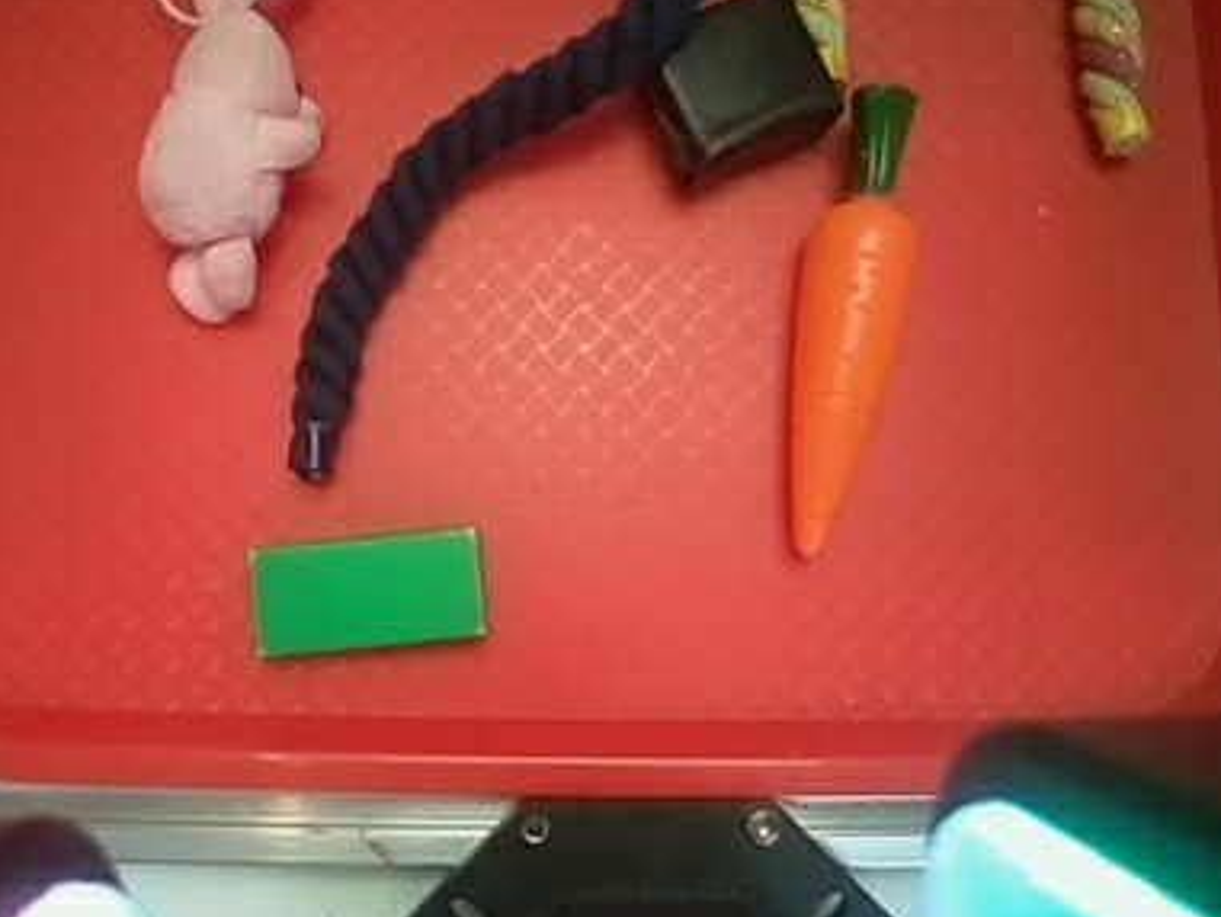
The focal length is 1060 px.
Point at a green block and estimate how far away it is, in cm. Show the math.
Pixel: (370, 594)
Edges: (256, 604), (482, 584)
Size in the image = √((482 - 256)² + (604 - 584)²) = 227 px
True size ≈ 5.9 cm
Distance = focal length · true size / size in the image = 1060 · 5.9 / 227 = 27.6 cm
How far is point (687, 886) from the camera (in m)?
0.260
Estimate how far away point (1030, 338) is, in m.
0.289
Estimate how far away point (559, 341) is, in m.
0.286
